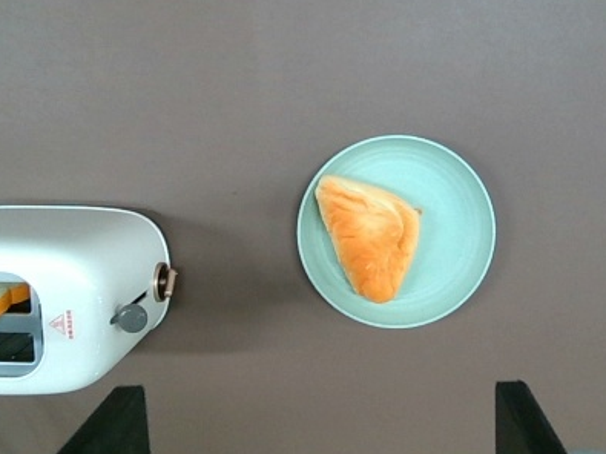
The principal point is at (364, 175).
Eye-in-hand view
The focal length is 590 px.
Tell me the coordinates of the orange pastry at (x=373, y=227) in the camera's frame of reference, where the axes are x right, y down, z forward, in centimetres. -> [0.9, 5.1, 58.1]
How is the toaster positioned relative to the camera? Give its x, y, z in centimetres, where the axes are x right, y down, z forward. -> [-22.0, 7.3, 47.7]
